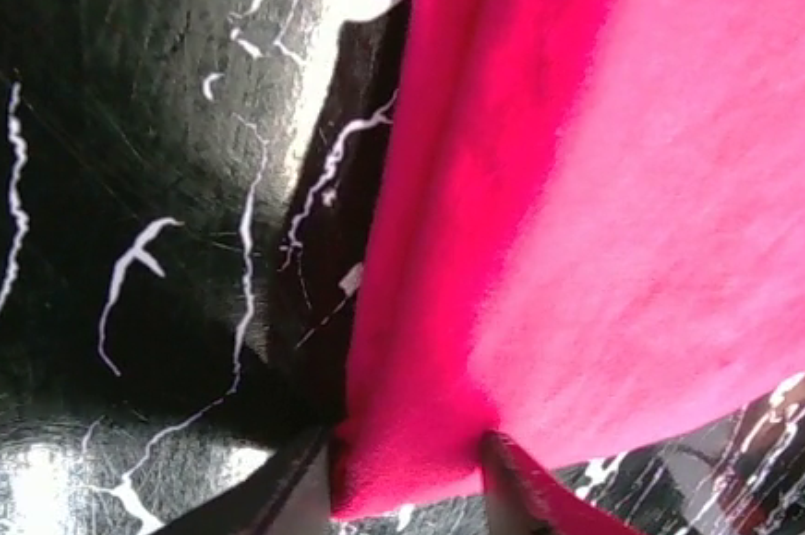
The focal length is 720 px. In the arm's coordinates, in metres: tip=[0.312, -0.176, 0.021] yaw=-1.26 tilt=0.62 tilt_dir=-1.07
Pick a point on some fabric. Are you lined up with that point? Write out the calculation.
Fabric: pixel (689, 126)
Going straight down, the gripper lands at: (401, 448)
Gap right in the picture ≈ 0.064 m
Gap up in the picture ≈ 0.055 m
Picture right, in the arm's axes = (cos(yaw), sin(yaw)) = (cos(-1.26), sin(-1.26)) = (0.306, -0.952)
Picture up, in the arm's axes = (-sin(yaw), cos(yaw)) = (0.952, 0.306)
Move = gap right × picture right + gap up × picture up = 0.064 × (0.306, -0.952) + 0.055 × (0.952, 0.306) = (0.072, -0.044) m
Target = tip + move = (0.312, -0.176) + (0.072, -0.044) = (0.384, -0.220) m
Length of the move = √(0.072² + (-0.044)²) = 0.084 m
Lined up (within 0.02 m)? 0.084 ≥ 0.02, so no
